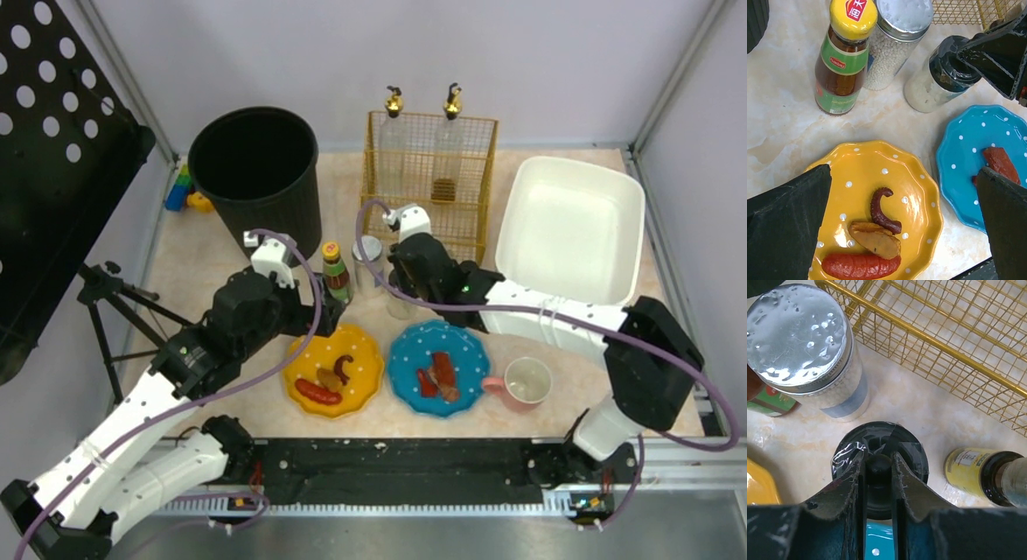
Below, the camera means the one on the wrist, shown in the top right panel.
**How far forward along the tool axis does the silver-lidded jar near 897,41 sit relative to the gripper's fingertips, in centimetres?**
roughly 14.5 centimetres

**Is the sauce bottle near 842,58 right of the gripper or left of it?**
left

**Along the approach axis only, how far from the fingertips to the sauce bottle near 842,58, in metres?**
roughly 0.101 metres

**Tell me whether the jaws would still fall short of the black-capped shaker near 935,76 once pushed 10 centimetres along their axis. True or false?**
true

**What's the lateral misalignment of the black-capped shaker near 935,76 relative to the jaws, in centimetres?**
right 4.1 centimetres

